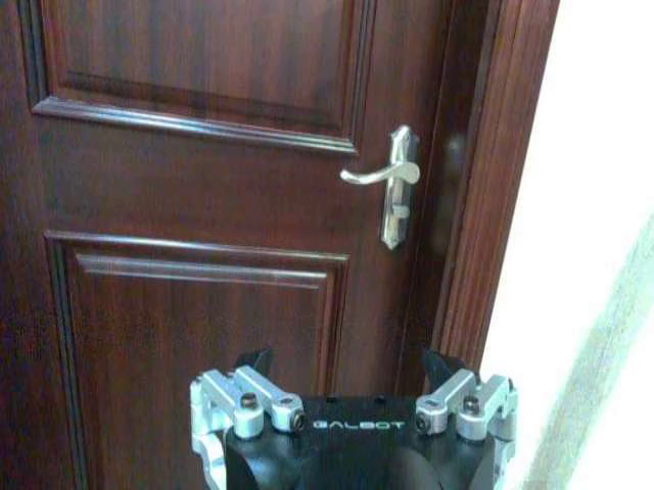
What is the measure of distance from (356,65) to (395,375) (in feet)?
1.352

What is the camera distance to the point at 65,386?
0.570 m

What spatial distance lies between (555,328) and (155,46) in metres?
0.664

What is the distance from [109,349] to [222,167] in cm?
30.8

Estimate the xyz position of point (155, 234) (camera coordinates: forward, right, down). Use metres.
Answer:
(0.523, -0.280, -0.019)

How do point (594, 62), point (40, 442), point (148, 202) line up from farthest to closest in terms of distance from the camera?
1. point (40, 442)
2. point (148, 202)
3. point (594, 62)

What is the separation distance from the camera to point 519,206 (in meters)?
0.468

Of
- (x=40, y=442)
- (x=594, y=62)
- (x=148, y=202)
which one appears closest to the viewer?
(x=594, y=62)

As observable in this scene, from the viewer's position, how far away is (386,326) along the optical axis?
60.5cm

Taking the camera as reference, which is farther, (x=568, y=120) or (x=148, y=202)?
(x=148, y=202)

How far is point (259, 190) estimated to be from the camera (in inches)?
20.64

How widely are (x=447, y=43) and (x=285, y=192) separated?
29.5 centimetres

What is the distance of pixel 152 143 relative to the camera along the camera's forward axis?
0.489 m

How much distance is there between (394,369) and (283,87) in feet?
1.364

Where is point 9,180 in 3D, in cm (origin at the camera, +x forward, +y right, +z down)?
(48.1, -46.9, -7.6)

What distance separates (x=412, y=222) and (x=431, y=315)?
0.121 m

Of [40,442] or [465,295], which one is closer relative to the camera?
[465,295]

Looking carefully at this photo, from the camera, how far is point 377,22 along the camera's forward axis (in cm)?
48.3

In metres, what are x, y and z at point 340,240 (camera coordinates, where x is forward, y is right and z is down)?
(0.558, 0.012, -0.012)

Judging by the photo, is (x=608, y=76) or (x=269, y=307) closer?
(x=608, y=76)

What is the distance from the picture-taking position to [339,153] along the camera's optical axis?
524 mm

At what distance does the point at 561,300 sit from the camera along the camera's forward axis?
19.87 inches

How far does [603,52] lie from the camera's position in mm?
427
